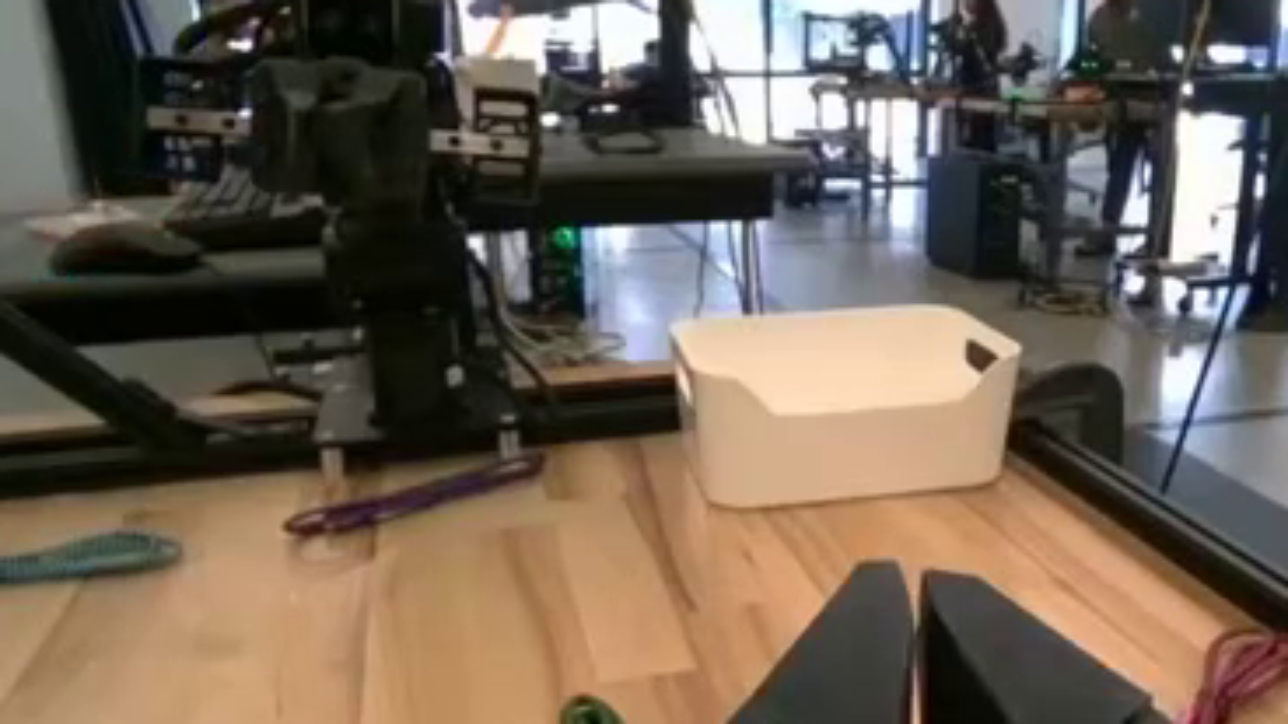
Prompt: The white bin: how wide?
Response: 19.0 cm.

